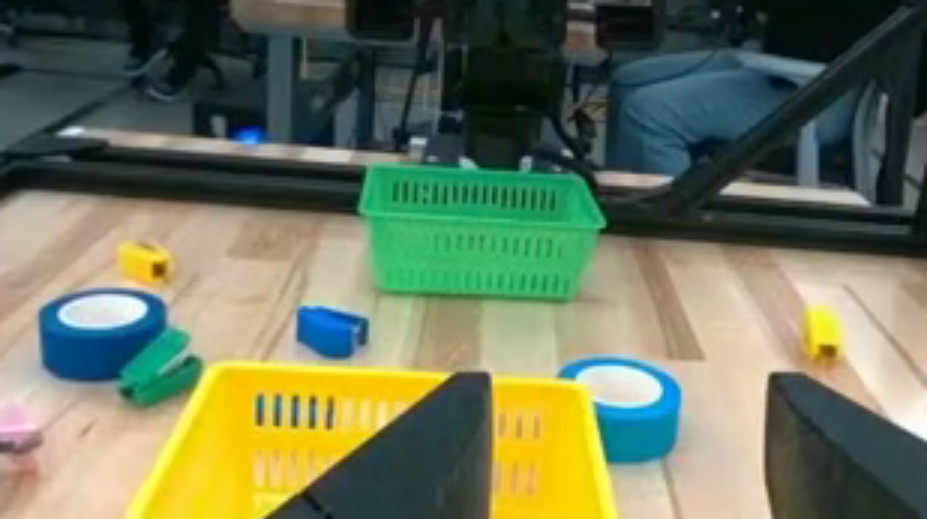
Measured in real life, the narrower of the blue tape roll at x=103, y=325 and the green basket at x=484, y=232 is the blue tape roll.
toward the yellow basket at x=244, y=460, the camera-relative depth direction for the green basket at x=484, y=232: closer
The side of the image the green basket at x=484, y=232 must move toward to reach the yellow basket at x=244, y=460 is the left.
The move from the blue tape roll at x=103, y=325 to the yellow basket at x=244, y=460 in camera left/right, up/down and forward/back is 4.3 inches to the right, 1.7 inches down and 4.4 inches back.
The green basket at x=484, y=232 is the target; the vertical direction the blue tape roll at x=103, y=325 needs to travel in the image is up.
